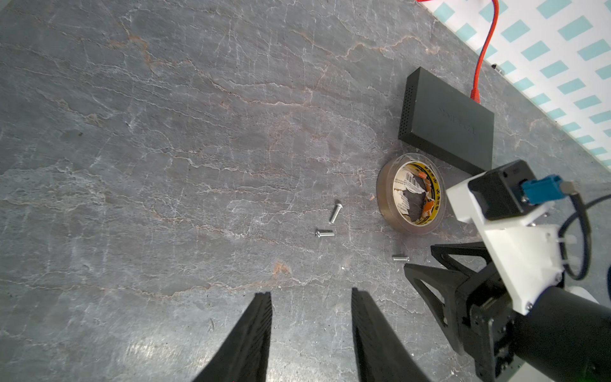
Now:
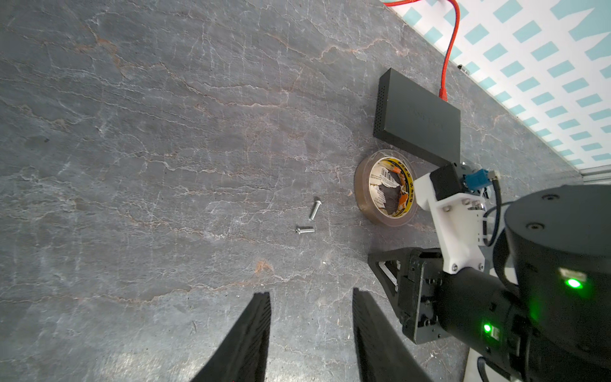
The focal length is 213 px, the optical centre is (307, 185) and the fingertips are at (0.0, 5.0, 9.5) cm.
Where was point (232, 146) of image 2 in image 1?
[254, 145]
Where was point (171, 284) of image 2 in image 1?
[191, 280]
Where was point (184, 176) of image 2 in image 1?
[206, 173]
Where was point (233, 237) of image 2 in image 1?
[253, 237]
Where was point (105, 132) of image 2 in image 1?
[134, 128]
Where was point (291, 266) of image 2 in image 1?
[310, 270]
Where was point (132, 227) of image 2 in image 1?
[156, 222]
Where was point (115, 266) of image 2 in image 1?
[140, 259]
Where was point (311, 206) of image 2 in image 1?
[331, 209]
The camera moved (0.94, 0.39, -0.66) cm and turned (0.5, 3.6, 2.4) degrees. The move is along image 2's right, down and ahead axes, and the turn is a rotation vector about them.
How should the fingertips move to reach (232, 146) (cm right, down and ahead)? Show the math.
Match in image 1: (254, 145)
Lens distortion: small
Corrected for the turn = (254, 145) rotated by (-0.5, -3.6, -2.4) degrees = (238, 149)
Shift in x = 238 - 232 = 6 px, too small to triangulate
Estimated depth ~ 23.7 cm
Right of the camera ~ -8.4 cm
Down from the camera ~ -4.1 cm
From the fingertips = (right, down, depth) - fingertips = (-8.4, -4.1, 23.7) - (0.0, 5.0, 9.5) = (-8.4, -9.1, 14.2) cm
Between the fingers? no
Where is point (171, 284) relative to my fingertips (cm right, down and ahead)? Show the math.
Match in image 1: (191, 280)
Lens distortion: small
Corrected for the turn = (191, 280) rotated by (-0.5, -3.6, -2.4) degrees = (177, 291)
Shift in y = 291 - 284 = 7 px, too small to triangulate
Estimated depth ~ 19.5 cm
Right of the camera ~ -12.6 cm
Down from the camera ~ 8.5 cm
From the fingertips = (right, down, depth) - fingertips = (-12.6, 8.5, 19.5) - (0.0, 5.0, 9.5) = (-12.6, 3.5, 10.0) cm
Between the fingers? no
